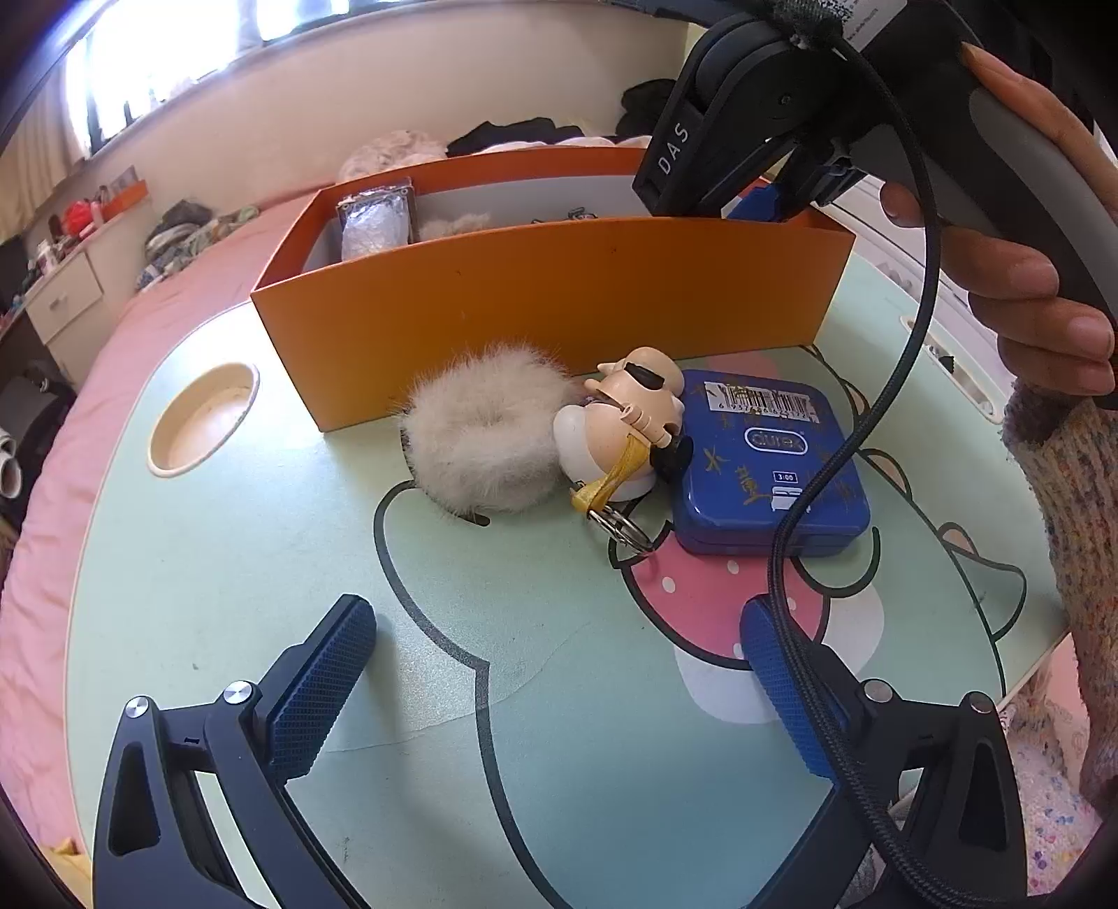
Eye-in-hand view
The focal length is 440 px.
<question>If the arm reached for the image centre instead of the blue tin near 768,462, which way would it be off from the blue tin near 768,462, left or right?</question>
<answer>left</answer>
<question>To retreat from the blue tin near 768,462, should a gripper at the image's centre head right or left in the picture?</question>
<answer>left</answer>
